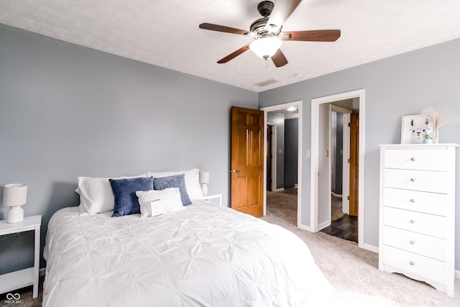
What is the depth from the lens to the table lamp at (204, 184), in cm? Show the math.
Edge pixels: (204, 171), (204, 194)
Actual size across the line of sight ≈ 36.5 cm
Size in the image = 194 − 171 = 23 px
Focal length ≈ 210 px
Depth = focal length × actual size / size in the image = 210 × 36.5 / 23 = 333.3 cm
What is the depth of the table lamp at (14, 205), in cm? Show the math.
Edge pixels: (15, 183), (12, 223)
Actual size across the line of sight ≈ 36.2 cm
Size in the image = √((15 − 12)² + (223 − 183)²) = 40 px
Depth = focal length × actual size / size in the image = 210 × 36.2 / 40 = 190.1 cm
